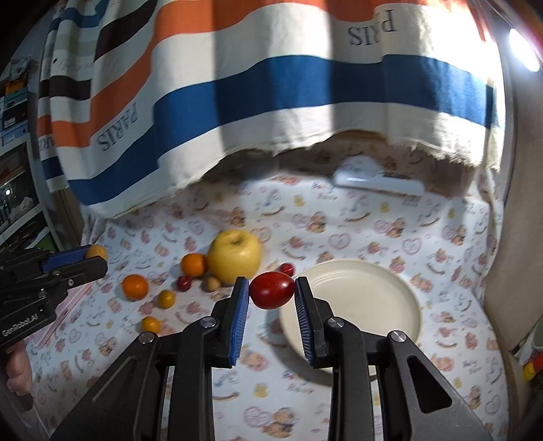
What distance is there between the point at <108, 319> and the point at <110, 125>?
a: 345 mm
b: 237 mm
Answer: a
I'd like to know the distance between the point at <137, 264> and the point at <250, 181>.
a: 109 mm
b: 305 mm
c: 511 mm
d: 183 mm
Answer: b
Who's farther from the camera here, the point at <377, 341> or the point at <110, 125>?
a: the point at <110, 125>
b: the point at <377, 341>
Answer: a
Can you tell how far the point at <250, 181> is from the camera?
a: 1222 mm
b: 322 mm
c: 628 mm
Answer: b
Let me know whether the point at <301, 219> is farther from the camera than 200 mm.
a: Yes
b: No
Answer: a
